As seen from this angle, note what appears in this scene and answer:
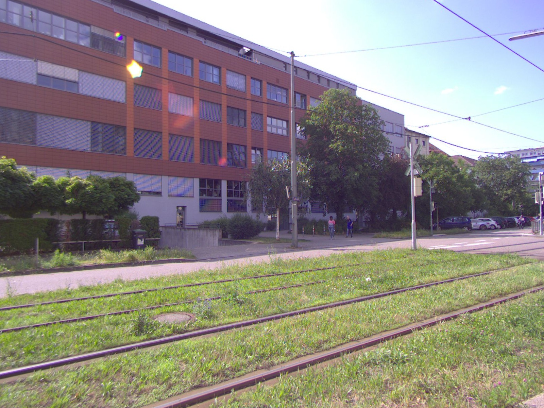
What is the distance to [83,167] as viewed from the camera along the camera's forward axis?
28.9 metres

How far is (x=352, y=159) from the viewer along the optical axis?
3078 centimetres

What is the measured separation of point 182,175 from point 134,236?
20215 millimetres

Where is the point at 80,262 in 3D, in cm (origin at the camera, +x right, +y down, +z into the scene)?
(-684, 202, 1172)

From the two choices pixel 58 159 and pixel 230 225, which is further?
pixel 58 159

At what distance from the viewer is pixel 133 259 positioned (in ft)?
41.6

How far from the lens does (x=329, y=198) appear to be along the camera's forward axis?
3057cm

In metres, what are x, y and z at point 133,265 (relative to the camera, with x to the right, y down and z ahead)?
(-4.93, 2.09, 11.76)

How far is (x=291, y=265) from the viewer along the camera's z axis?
991 centimetres

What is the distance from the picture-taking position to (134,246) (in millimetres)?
13892

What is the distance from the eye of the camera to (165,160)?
34.0 meters

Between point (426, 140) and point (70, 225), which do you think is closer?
point (70, 225)

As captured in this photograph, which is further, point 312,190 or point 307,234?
point 312,190

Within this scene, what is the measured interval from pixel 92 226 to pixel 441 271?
14.6 meters

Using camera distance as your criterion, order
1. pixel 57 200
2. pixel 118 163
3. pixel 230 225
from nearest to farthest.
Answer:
pixel 57 200 → pixel 230 225 → pixel 118 163

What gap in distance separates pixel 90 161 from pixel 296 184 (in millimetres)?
19164

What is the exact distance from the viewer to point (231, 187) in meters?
39.5

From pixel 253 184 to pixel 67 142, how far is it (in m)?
18.2

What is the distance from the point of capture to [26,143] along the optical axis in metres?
26.1

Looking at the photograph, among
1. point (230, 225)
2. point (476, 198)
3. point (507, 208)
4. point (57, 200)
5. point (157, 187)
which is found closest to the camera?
point (57, 200)

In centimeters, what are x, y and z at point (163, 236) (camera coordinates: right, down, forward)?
(-1090, 308, 3324)

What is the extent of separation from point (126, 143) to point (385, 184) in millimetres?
26645

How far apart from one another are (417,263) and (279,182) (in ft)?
42.5
